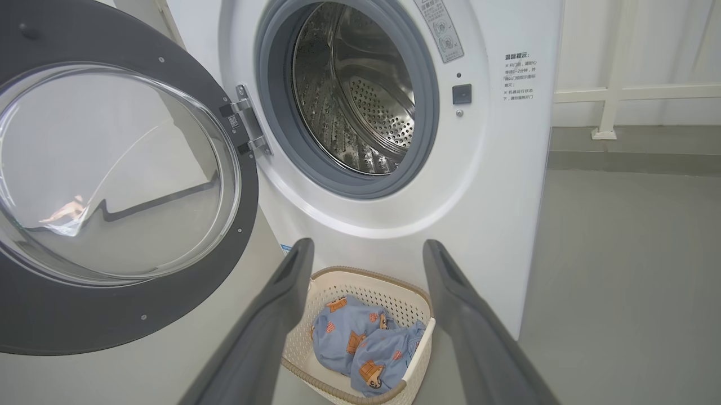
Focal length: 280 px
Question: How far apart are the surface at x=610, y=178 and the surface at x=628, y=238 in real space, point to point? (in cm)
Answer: 33.2 centimetres

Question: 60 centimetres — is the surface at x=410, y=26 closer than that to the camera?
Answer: Yes

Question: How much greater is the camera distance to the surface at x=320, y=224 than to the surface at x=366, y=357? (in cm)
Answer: 10.2 centimetres

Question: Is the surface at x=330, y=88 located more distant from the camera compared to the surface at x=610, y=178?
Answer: No

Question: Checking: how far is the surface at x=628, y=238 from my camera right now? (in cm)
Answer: 67.4 centimetres

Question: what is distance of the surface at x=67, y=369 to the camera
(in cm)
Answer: 72.8 centimetres

